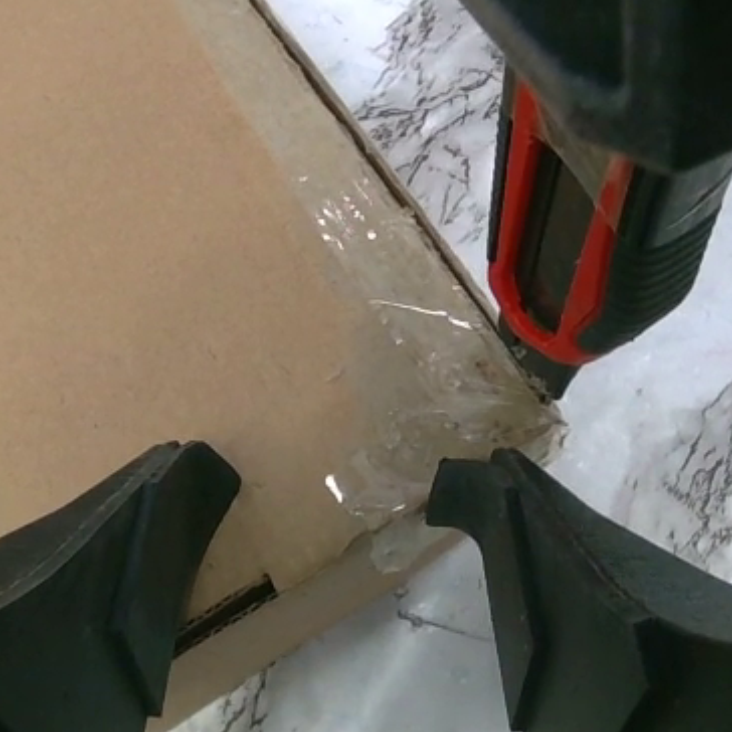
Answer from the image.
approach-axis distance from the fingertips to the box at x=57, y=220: 5.7 centimeters
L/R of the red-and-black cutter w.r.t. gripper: Right
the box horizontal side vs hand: Left
